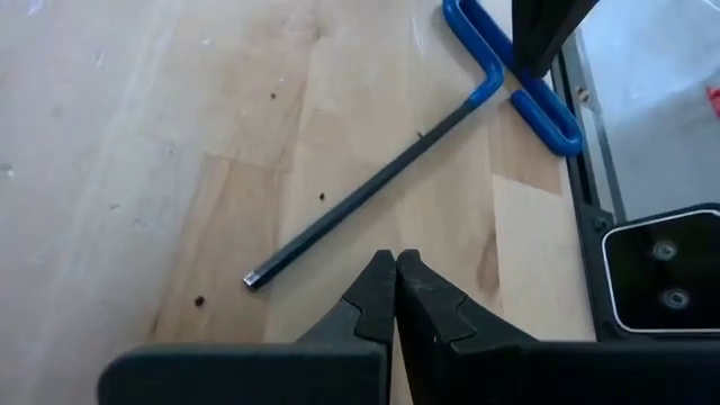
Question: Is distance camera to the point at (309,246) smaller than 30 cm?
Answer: yes

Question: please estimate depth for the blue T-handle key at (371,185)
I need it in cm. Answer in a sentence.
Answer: The blue T-handle key at (371,185) is at a depth of 12.9 cm.

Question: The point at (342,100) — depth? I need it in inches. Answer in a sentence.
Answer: Looking through the camera, the point at (342,100) is about 5.5 in away.

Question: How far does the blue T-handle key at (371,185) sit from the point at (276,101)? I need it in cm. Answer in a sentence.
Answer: The point at (276,101) and the blue T-handle key at (371,185) are 4.4 cm apart.

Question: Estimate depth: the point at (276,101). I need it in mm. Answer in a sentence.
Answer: The camera sees the point at (276,101) at a depth of 126 mm.

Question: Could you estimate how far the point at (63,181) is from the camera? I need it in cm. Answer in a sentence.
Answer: Seen from the camera, the point at (63,181) lies at a depth of 9.2 cm.

